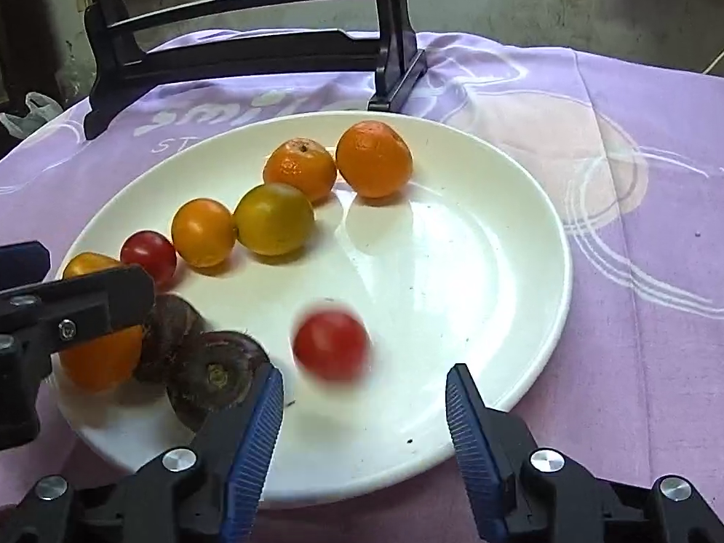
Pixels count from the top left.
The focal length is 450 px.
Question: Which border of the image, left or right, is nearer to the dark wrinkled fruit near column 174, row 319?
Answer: Left

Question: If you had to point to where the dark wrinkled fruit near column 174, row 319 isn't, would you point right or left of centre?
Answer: Right

